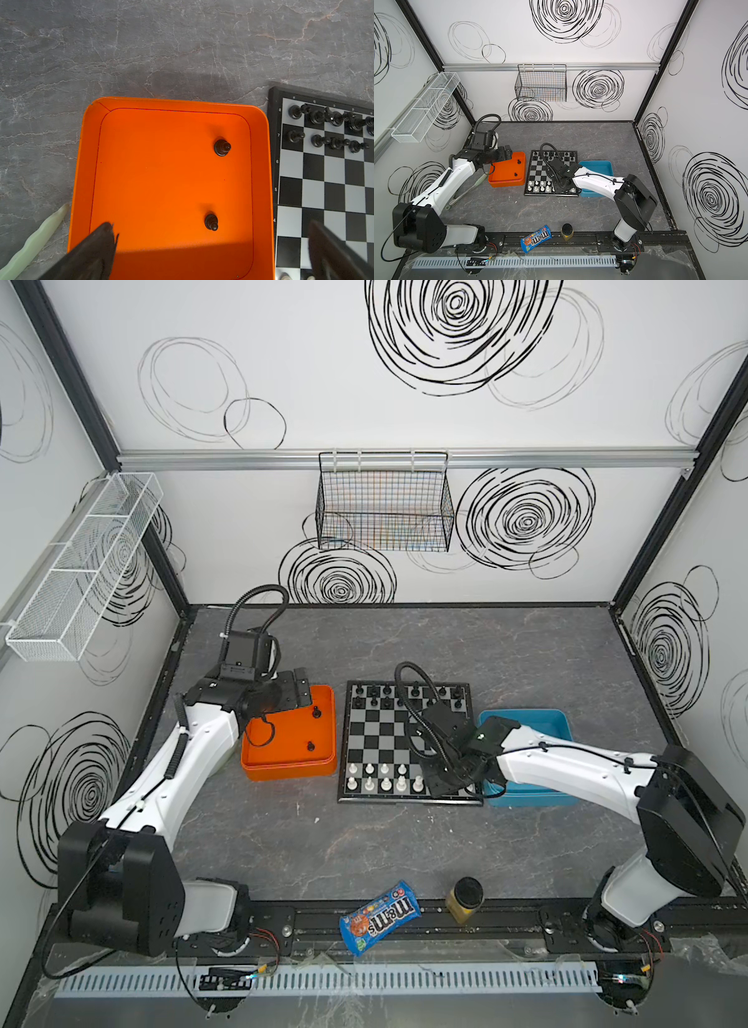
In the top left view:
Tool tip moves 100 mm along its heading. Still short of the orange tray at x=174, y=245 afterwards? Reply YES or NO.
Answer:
NO
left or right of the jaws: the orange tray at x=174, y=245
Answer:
Left.
